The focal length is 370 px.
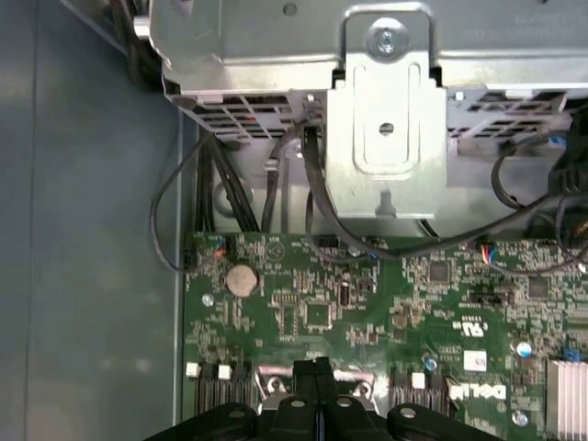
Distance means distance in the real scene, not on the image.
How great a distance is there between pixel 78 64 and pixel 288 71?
8.2 centimetres

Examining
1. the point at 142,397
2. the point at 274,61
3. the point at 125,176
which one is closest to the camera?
the point at 274,61

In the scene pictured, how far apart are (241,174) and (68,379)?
0.523ft

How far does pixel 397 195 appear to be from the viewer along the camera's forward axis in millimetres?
147

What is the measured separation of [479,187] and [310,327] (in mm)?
141

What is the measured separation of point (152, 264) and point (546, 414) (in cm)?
24.7

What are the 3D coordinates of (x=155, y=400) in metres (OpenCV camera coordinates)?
(-0.079, 0.102, 0.210)

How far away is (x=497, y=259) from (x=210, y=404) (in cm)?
19.9

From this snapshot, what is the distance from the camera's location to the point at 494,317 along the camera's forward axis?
0.219 meters

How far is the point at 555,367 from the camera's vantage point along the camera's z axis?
8.21 inches

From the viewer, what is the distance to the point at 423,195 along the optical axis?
146 millimetres

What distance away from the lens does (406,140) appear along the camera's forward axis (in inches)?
5.81

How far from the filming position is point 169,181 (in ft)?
0.692

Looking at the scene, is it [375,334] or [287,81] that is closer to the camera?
[287,81]

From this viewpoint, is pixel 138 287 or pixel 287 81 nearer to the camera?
pixel 287 81

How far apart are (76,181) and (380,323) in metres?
0.182

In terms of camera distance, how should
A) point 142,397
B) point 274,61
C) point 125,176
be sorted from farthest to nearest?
1. point 142,397
2. point 125,176
3. point 274,61

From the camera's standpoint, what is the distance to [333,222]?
0.166 metres

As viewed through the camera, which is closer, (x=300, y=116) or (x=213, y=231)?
(x=300, y=116)

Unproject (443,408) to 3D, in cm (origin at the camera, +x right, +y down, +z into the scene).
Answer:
(9.0, 10.9, 21.5)

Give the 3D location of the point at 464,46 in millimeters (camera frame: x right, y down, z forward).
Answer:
(69, -72, 145)

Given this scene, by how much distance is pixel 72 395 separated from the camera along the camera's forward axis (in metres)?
0.141

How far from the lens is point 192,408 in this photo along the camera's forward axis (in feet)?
0.774
